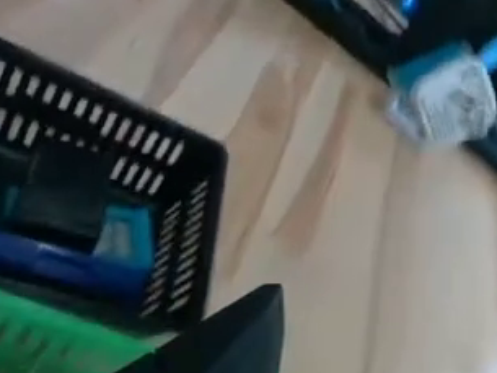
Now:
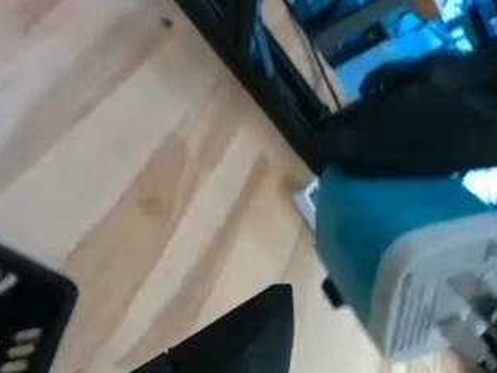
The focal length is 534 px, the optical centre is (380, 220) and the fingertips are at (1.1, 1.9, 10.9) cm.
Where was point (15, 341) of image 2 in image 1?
[192, 195]
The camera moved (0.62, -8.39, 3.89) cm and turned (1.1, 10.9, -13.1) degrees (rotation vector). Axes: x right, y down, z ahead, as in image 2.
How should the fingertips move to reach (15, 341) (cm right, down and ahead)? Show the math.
In image 1: (192, 195)
Lens distortion: small
With the camera's turn undone = (192, 195) rotated by (-1.1, -10.9, 13.1) degrees = (80, 145)
Disparity in y = 145 - 341 = -196 px
Pixels from centre = 145 - 220 = -75 px
Depth = (focal length * move down - pixels from centre * move ahead) / disparity = (534 * (-8.39) - (-75) * 3.89) / (-196) = (-4480.26 - (-291.75)) / (-196) = -4188.51 / (-196) = 21.4 cm
Right of the camera ~ -14.8 cm
Down from the camera ~ 4.9 cm
Offset = (right, down, depth) - fingertips = (-14.8, 4.9, 21.4) - (1.1, 1.9, 10.9) = (-15.9, 3.0, 10.5) cm
Would closing now pinch that exact spot? no
